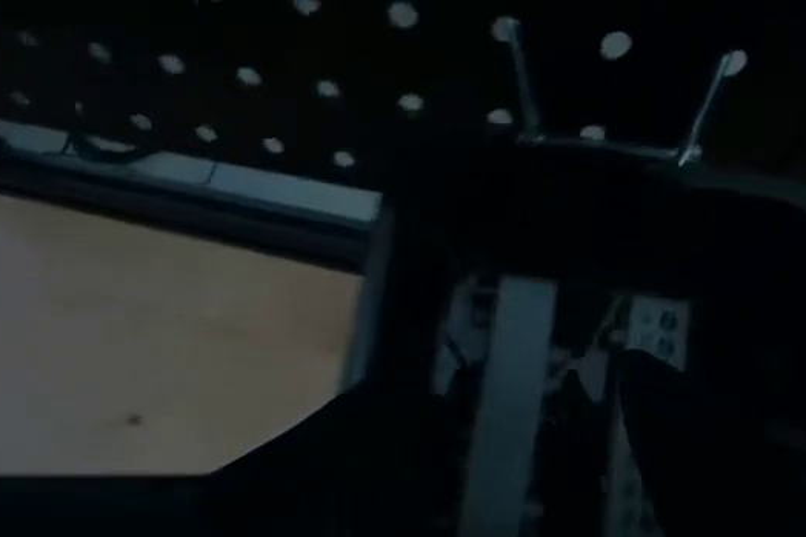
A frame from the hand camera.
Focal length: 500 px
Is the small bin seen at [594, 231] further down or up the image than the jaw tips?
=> Up
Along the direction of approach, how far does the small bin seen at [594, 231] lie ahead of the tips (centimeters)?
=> ~3.1 centimeters
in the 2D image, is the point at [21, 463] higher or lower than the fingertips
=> Lower
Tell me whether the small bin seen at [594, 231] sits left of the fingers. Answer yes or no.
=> No
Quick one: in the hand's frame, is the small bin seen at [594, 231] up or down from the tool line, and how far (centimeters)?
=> Up: 2.2 centimeters
